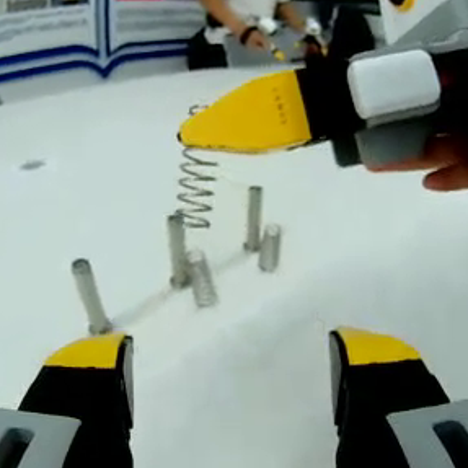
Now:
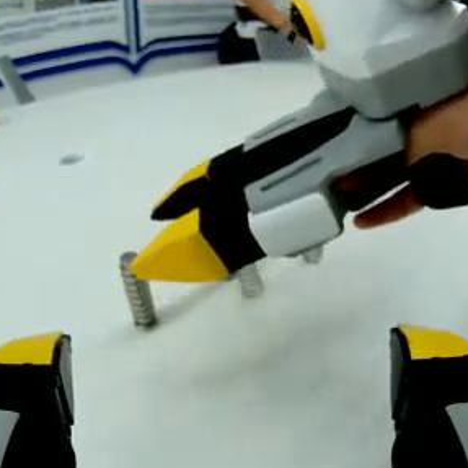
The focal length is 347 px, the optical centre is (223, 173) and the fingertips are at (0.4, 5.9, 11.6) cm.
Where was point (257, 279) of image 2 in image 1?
[211, 289]
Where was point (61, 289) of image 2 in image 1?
[19, 297]
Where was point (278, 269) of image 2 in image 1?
[232, 279]
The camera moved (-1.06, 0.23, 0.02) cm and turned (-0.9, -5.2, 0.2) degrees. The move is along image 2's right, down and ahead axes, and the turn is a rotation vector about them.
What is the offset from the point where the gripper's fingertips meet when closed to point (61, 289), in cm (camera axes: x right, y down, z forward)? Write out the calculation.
In image 1: (19, 297)
Lens distortion: too large to triangulate
Depth by eye: about 23.8 cm
Right of the camera: about -12.7 cm
Down from the camera: about 9.1 cm
Offset = (right, down, depth) - fingertips = (-12.7, 9.1, 23.8) - (0.4, 5.9, 11.6) = (-13.1, 3.2, 12.2) cm
Between the fingers? no
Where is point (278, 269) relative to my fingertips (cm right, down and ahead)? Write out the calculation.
In image 1: (232, 279)
Lens distortion: too large to triangulate
Depth by eye: about 25.9 cm
Right of the camera: about 4.2 cm
Down from the camera: about 7.5 cm
Offset = (right, down, depth) - fingertips = (4.2, 7.5, 25.9) - (0.4, 5.9, 11.6) = (3.8, 1.6, 14.3) cm
Between the fingers? no
